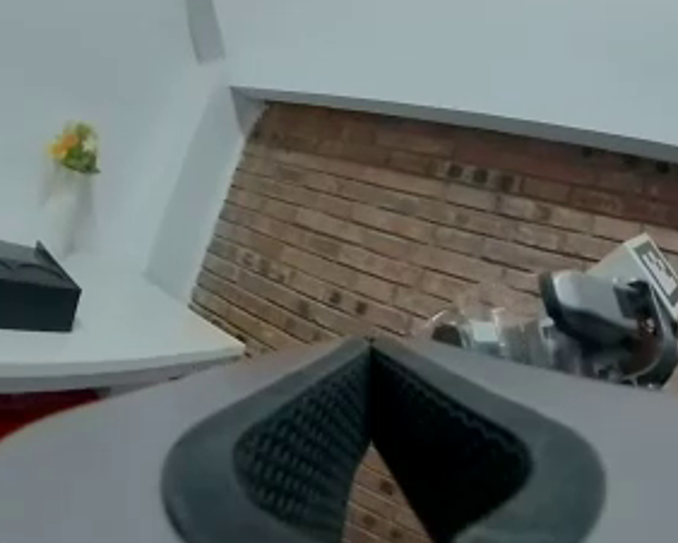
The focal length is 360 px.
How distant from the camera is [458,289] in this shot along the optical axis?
0.85m

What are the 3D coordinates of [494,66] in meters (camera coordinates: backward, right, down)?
(-0.684, 0.354, -0.454)

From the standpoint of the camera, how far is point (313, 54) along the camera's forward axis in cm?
89.5

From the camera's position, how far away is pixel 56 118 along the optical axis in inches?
30.64

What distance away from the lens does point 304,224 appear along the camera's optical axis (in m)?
1.04

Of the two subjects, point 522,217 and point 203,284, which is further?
point 203,284

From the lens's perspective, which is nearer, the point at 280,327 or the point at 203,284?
the point at 280,327

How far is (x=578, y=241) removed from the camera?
73.3 centimetres

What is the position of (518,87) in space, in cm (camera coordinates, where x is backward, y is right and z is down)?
(-66.2, 39.4, -38.8)

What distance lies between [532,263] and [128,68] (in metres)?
1.21

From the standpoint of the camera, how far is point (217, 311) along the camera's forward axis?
1.16m

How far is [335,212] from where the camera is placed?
1.00 metres

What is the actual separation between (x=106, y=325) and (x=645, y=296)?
783mm

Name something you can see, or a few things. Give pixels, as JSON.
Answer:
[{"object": "cup", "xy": [474, 335]}]

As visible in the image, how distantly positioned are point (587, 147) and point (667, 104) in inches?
8.50

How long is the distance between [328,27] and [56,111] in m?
0.79

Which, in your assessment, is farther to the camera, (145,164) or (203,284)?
(203,284)

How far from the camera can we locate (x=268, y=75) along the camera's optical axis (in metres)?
0.96
